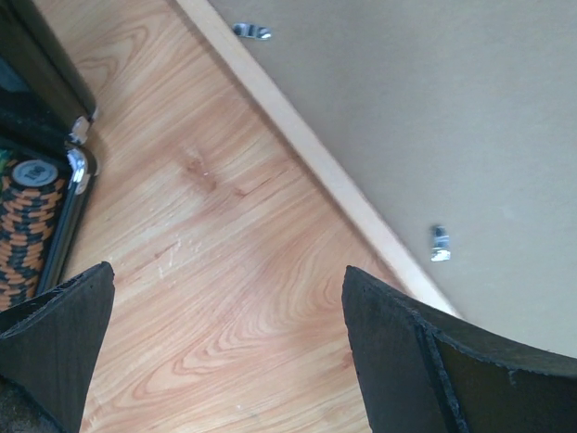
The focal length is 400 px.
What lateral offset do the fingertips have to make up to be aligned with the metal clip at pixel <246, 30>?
In the left-right direction, the metal clip at pixel <246, 30> is displaced from the claw by 1.1 centimeters to the right.
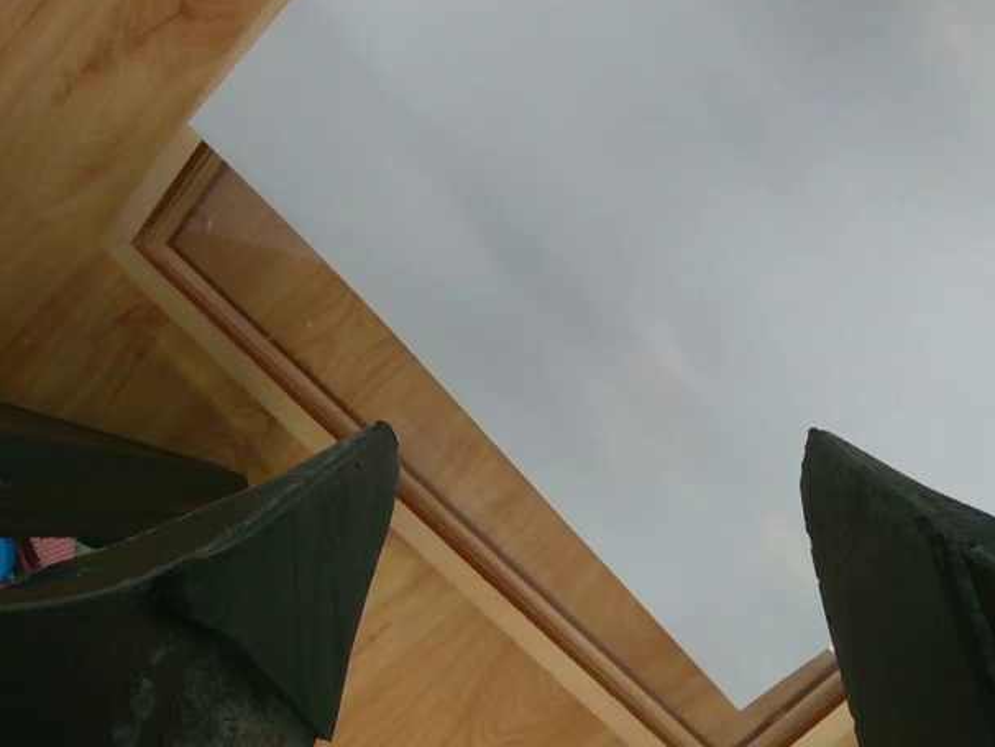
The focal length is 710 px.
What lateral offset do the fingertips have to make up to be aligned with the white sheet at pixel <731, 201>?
In the left-right direction, the white sheet at pixel <731, 201> is displaced from the claw by 6.0 centimeters to the right.
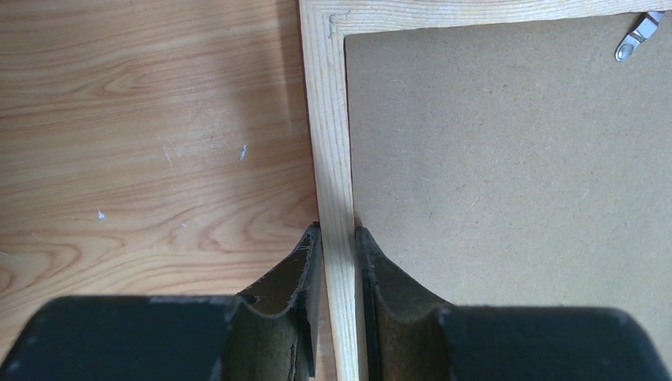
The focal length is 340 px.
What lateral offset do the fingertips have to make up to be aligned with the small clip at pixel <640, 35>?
In the left-right direction, the small clip at pixel <640, 35> is displaced from the claw by 12.1 centimeters to the right.
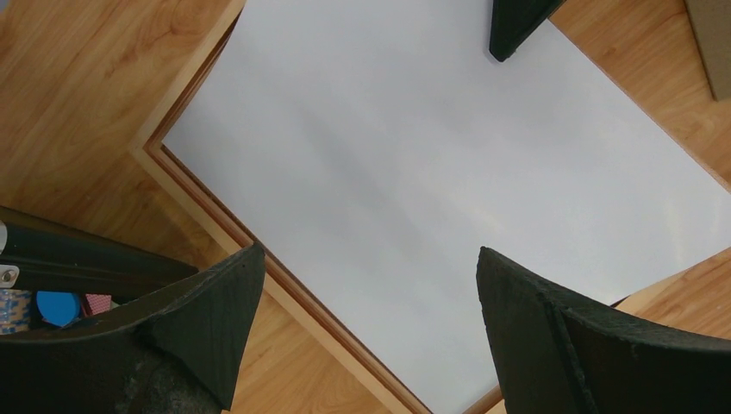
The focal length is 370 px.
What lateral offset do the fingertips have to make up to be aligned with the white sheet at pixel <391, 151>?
In the left-right direction, the white sheet at pixel <391, 151> is displaced from the claw by 1.8 centimeters to the right.
